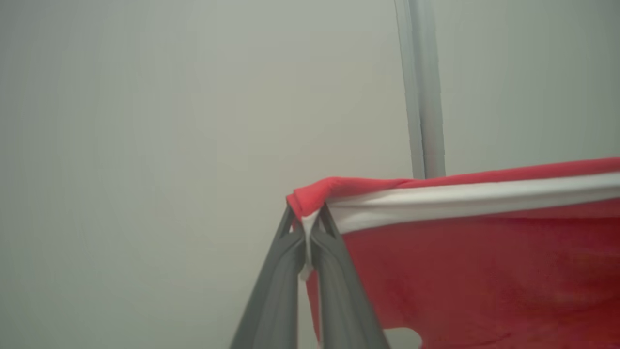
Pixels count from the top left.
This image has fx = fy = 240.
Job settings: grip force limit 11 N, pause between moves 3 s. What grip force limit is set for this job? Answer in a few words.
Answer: 11 N
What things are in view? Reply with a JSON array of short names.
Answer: ["gripper jaws", "red and white fabric", "pale background surface", "grey strip"]
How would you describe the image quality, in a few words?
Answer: Hazy and slightly soft
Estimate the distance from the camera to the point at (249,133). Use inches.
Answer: 14.2 inches
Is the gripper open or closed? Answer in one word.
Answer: Closed
